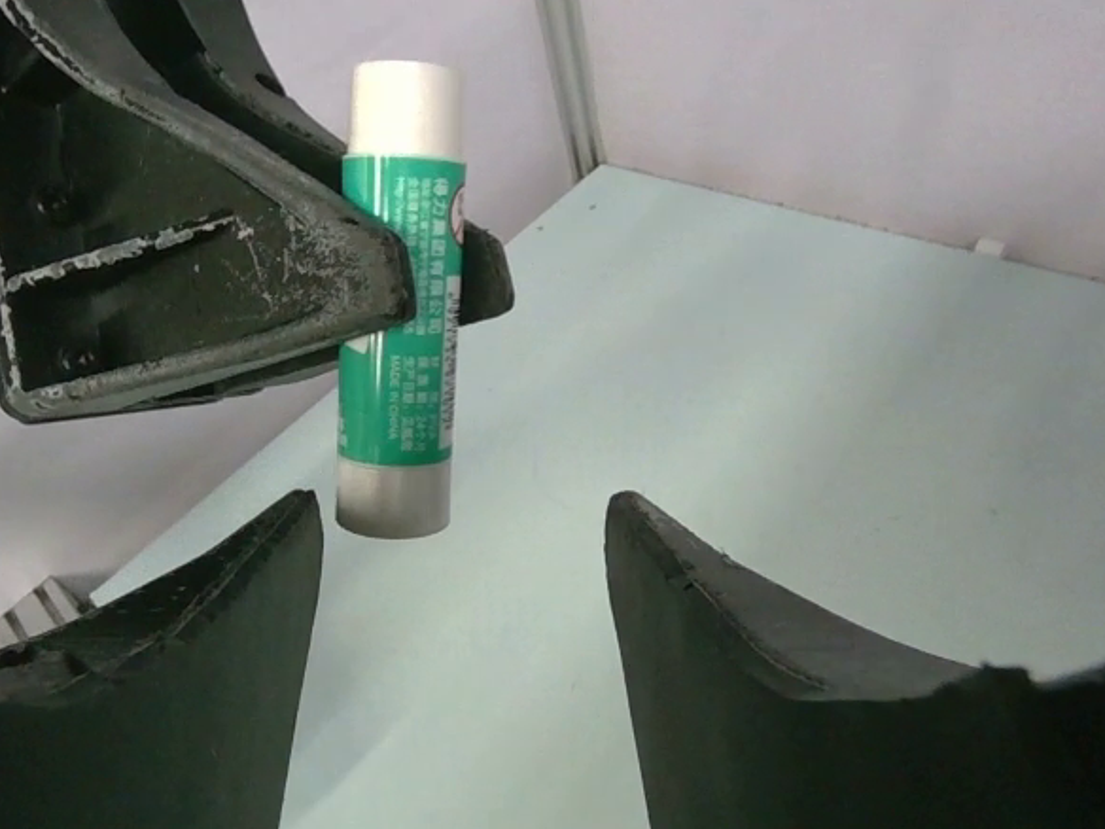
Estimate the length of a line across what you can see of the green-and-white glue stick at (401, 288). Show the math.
Real size ≈ 7.1 cm
Edges: (396, 538), (406, 63)
Apparent size = √((406 - 396)² + (538 - 63)²) = 475 px
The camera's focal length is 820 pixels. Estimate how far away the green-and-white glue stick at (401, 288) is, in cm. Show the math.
Distance from the camera = focal length × real size / apparent size = 820 × 7.1 / 475 = 12.3 cm
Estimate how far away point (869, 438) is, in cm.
58.6
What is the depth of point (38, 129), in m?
0.145
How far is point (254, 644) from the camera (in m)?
0.102
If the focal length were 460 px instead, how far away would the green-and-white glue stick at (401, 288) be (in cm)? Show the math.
Distance from the camera = focal length × real size / apparent size = 460 × 7.1 / 475 = 6.9 cm
